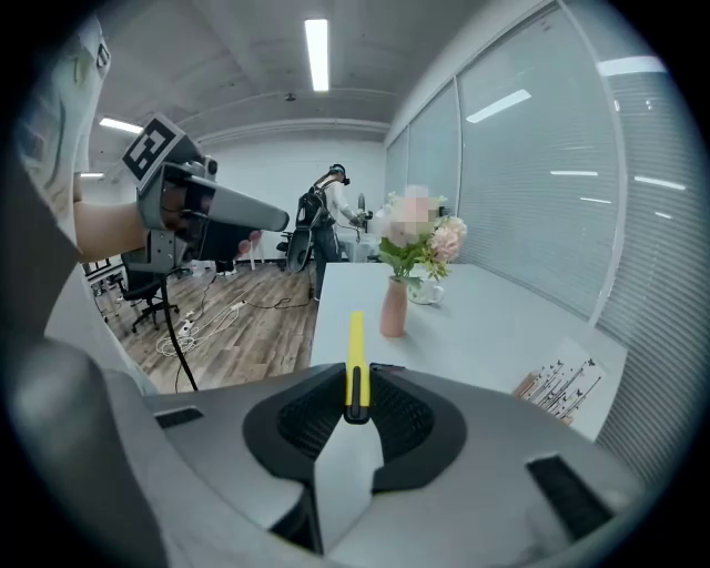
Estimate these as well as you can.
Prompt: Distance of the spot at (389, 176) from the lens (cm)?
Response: Maybe 275.6 centimeters.

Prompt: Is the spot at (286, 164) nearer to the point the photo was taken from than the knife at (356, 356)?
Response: no

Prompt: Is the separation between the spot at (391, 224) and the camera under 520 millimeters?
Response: yes

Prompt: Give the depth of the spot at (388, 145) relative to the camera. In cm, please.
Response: The spot at (388, 145) sits about 260.9 centimeters away.

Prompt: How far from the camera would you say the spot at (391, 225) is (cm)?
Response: The depth is 21.3 centimeters.

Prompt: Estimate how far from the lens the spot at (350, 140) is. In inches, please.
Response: The depth is 110.8 inches.

